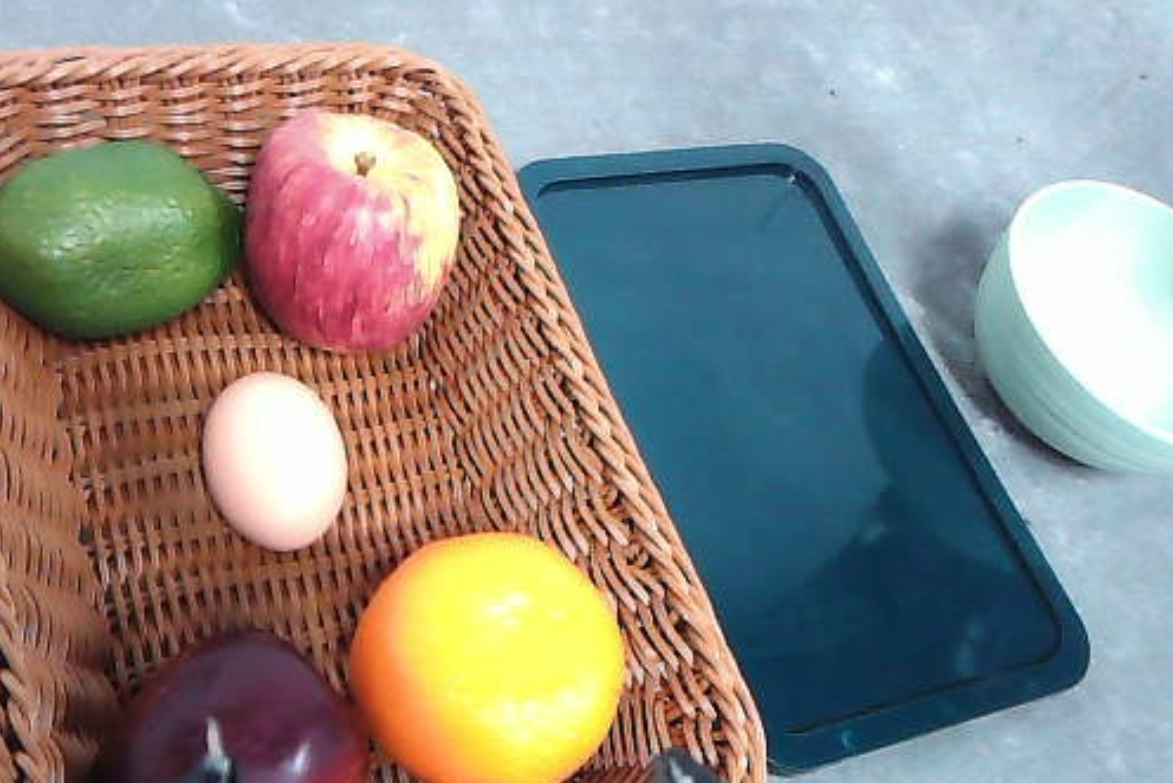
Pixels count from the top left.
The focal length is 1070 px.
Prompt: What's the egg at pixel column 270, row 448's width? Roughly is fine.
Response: ~4 cm

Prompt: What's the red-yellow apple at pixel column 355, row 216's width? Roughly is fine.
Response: ~7 cm

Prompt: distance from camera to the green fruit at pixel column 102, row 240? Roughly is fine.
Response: ~32 cm

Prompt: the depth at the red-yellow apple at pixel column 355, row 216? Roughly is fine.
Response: ~33 cm

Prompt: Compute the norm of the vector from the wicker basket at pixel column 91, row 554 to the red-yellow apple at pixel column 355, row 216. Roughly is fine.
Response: ~13 cm

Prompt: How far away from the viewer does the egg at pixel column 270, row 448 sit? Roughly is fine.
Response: ~32 cm

